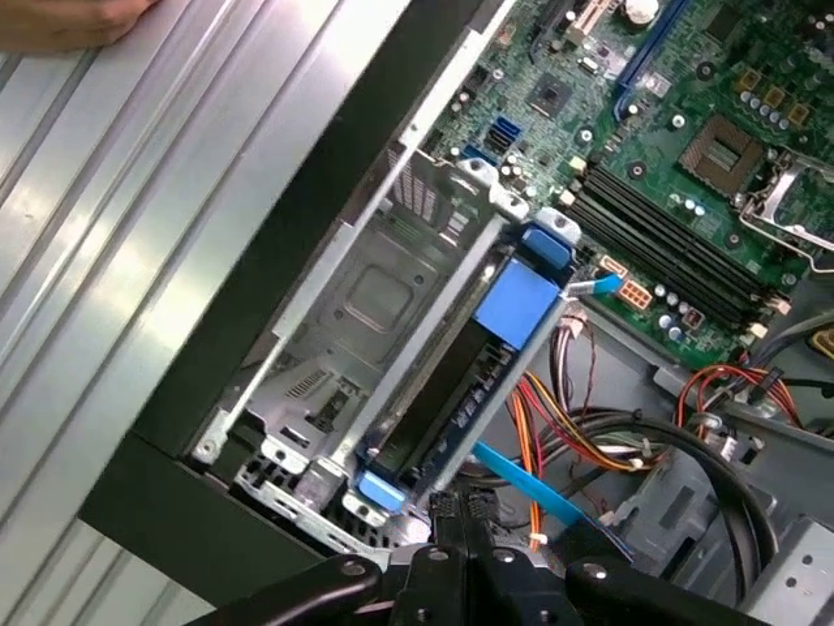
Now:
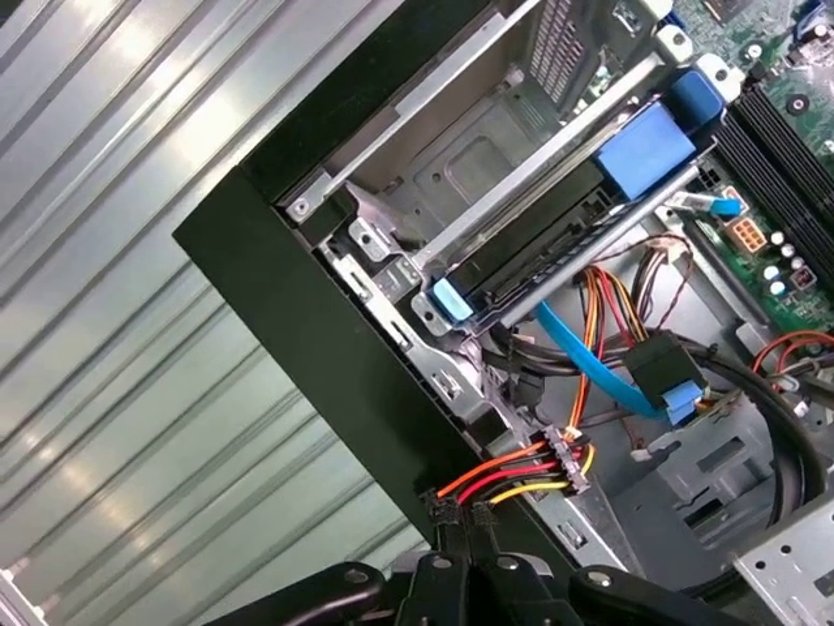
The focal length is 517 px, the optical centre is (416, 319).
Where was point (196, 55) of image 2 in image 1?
[65, 257]
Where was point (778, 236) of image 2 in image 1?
[660, 288]
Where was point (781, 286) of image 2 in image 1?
[677, 330]
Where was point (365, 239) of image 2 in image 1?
[280, 455]
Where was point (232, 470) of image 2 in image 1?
out of view
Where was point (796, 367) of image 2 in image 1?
[714, 399]
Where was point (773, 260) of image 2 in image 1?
[663, 308]
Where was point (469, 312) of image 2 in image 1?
[402, 498]
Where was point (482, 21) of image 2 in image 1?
[333, 234]
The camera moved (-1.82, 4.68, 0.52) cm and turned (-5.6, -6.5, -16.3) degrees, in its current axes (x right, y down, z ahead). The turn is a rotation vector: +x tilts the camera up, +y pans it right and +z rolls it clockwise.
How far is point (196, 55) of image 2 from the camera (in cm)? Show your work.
In image 1: (65, 257)
Lens distortion: small
Corrected for the turn = (65, 257) rotated by (5.6, 6.5, 16.3) degrees = (173, 126)
Parallax in y = 126 - 55 = 71 px
Pixels from centre = 126 - 319 = -193 px
Depth = (focal length · move down - pixels from centre · move ahead) / parallax = (517 · 4.68 - (-193) · 0.52) / 71 = (2419.56 - (-100.36)) / 71 = 2519.92 / 71 = 35.5 cm
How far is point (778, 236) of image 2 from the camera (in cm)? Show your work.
In image 1: (660, 288)
Lens distortion: small
Corrected for the turn = (660, 288) rotated by (5.6, 6.5, 16.3) degrees = (743, 317)
Parallax in y = 317 - 236 = 81 px
Pixels from centre = 317 - 319 = -2 px
Depth = (focal length · move down - pixels from centre · move ahead) / parallax = (517 · 4.68 - (-2) · 0.52) / 81 = (2419.56 - (-1.04)) / 81 = 2420.6 / 81 = 29.9 cm
